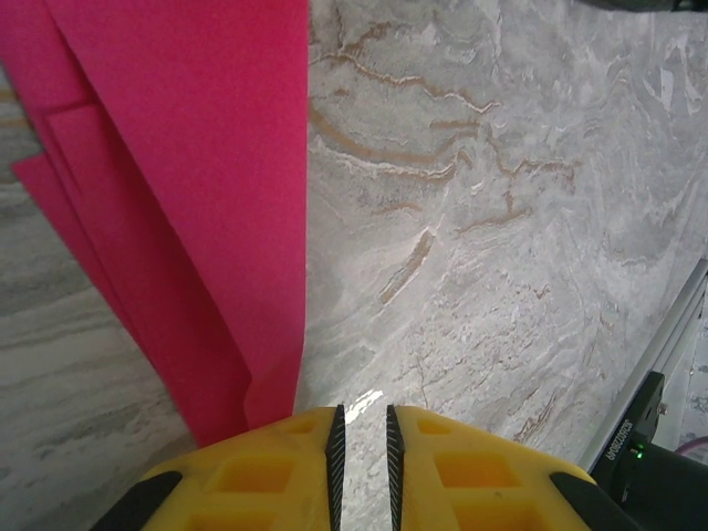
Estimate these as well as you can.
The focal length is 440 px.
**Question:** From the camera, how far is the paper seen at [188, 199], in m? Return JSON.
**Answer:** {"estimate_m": 0.069}

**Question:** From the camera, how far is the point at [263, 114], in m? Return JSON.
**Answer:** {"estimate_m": 0.075}

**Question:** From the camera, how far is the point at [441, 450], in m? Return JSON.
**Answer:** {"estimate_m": 0.069}

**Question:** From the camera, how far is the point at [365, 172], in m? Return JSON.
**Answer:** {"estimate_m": 0.097}

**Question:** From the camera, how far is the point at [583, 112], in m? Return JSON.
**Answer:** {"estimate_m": 0.174}

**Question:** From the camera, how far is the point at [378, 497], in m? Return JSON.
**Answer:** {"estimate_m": 0.124}

